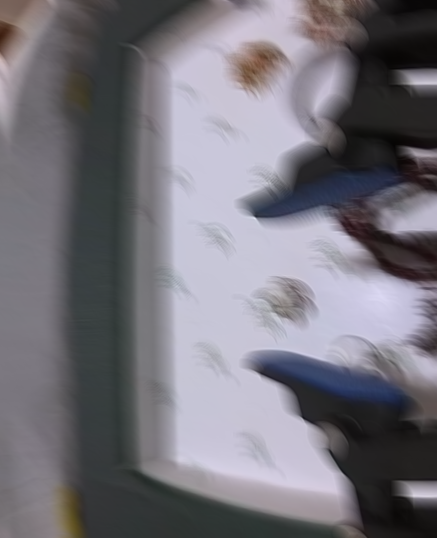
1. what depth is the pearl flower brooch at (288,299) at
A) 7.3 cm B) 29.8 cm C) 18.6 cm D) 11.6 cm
C
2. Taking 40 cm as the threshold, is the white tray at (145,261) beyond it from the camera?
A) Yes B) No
B
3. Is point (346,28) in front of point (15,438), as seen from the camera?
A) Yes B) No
A
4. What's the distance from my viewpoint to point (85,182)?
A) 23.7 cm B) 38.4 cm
B
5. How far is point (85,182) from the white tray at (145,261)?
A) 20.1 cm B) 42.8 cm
A
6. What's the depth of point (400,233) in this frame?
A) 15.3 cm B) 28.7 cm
A
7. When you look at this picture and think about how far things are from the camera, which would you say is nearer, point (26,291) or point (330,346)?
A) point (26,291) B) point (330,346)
B
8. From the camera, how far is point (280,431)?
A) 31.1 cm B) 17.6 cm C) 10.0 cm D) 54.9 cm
B
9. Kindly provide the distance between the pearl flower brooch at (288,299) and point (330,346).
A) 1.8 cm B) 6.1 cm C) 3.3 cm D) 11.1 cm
C
